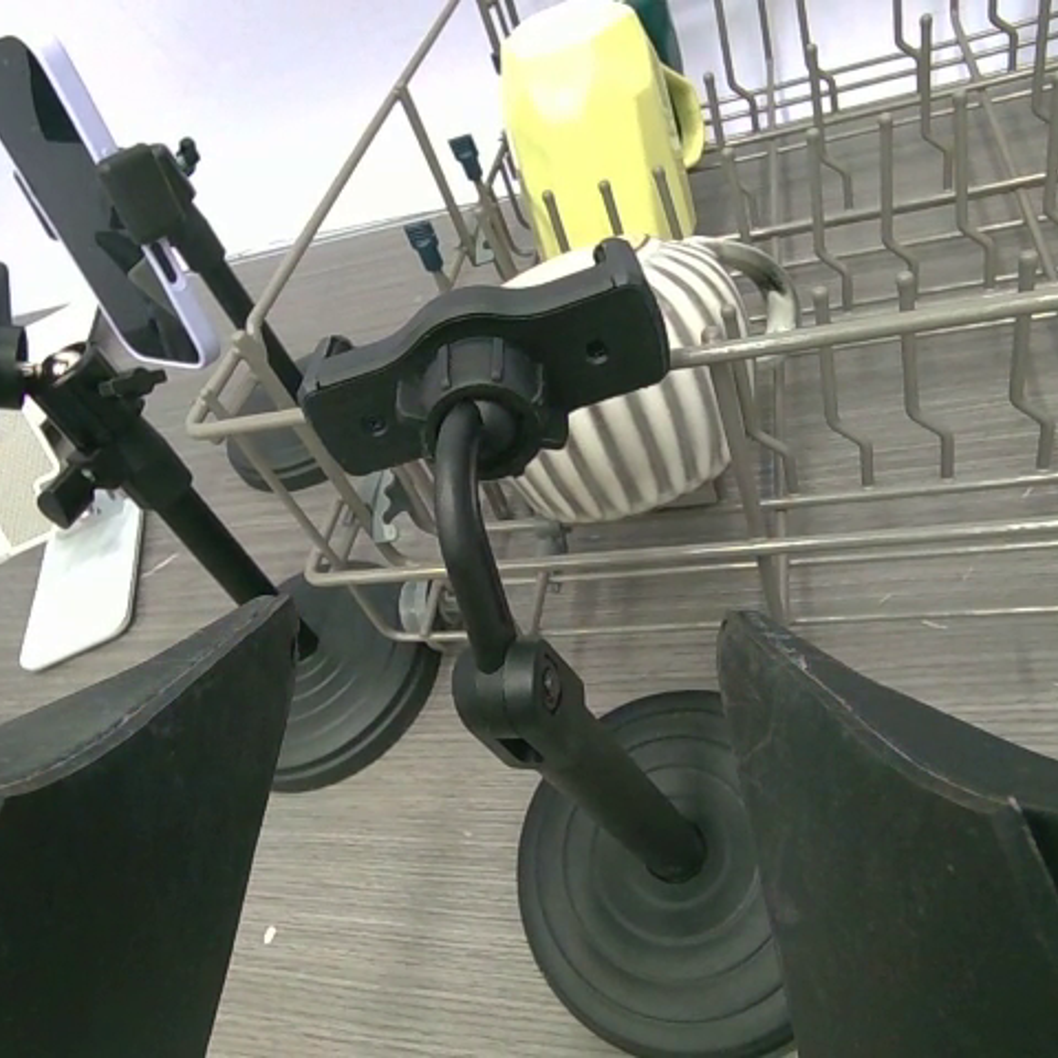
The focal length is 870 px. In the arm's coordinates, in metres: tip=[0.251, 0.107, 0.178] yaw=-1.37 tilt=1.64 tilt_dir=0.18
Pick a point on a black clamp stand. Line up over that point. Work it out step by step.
Black clamp stand: at (644, 920)
Going straight down, the gripper lands at: (533, 680)
Offset right in the image ≈ -0.014 m (as if seen from straight overhead; perspective puts the point's pixel right of the landing spot)
Offset up in the image ≈ 0.003 m
Image right, in the arm's axes = (cos(yaw), sin(yaw)) = (cos(-1.37), sin(-1.37)) = (0.199, -0.980)
Image up, in the arm's axes = (-sin(yaw), cos(yaw)) = (0.980, 0.199)
Move = offset right × image right + offset up × image up = -0.014 × (0.199, -0.980) + 0.003 × (0.980, 0.199) = (0.000, 0.014) m
Target = tip + move = (0.251, 0.107) + (0.000, 0.014) = (0.251, 0.121) m
Length of the move = √(0.000² + 0.014²) = 0.014 m
Lined up before moving (within 0.02 m)? 0.014 < 0.02, so yes
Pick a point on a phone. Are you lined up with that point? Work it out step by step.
Phone: at (27, 89)
Going straight down, the gripper lands at: (533, 680)
Offset right in the image ≈ -0.182 m
Offset up in the image ≈ 0.265 m
Image right, in the arm's axes = (cos(yaw), sin(yaw)) = (cos(-1.37), sin(-1.37)) = (0.199, -0.980)
Image up, in the arm's axes = (-sin(yaw), cos(yaw)) = (0.980, 0.199)
Move = offset right × image right + offset up × image up = -0.182 × (0.199, -0.980) + 0.265 × (0.980, 0.199) = (0.223, 0.231) m
Target = tip + move = (0.251, 0.107) + (0.223, 0.231) = (0.474, 0.338) m
Length of the move = √(0.223² + 0.231²) = 0.321 m
Lined up (within 0.02 m)? 0.321 ≥ 0.02, so no
